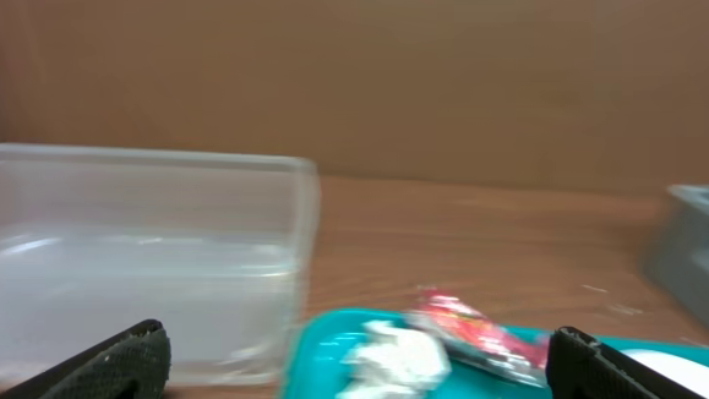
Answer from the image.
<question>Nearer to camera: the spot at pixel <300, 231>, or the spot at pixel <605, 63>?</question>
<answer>The spot at pixel <300, 231></answer>
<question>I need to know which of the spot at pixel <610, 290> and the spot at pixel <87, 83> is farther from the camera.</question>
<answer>The spot at pixel <87, 83></answer>
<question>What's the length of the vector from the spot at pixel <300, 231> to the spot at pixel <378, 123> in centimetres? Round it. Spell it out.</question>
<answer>Twenty-four centimetres</answer>
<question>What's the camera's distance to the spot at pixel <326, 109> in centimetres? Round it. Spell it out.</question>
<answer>Sixty centimetres</answer>
